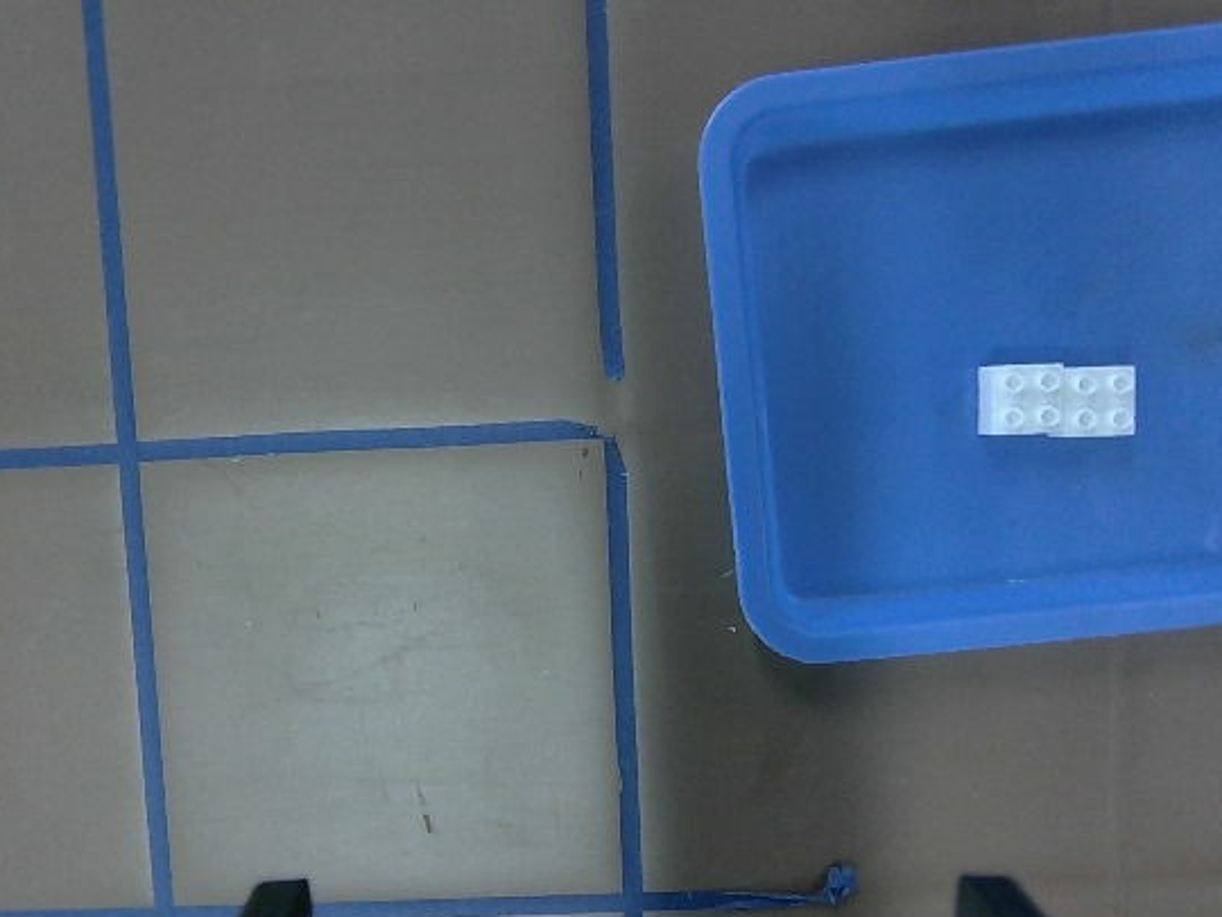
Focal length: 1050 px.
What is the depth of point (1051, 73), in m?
0.467
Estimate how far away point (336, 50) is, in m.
0.504
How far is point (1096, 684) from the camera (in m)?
0.516
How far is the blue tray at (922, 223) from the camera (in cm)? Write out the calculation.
Real span ~ 26.6 cm
Edge pixels: (983, 53), (1038, 639)
Apparent span = sqrt((1038 - 983)**2 + (639 - 53)**2) = 589 px
Distance from the camera = focal length * real span / apparent span = 1050 * 26.6 / 589 = 47.4 cm
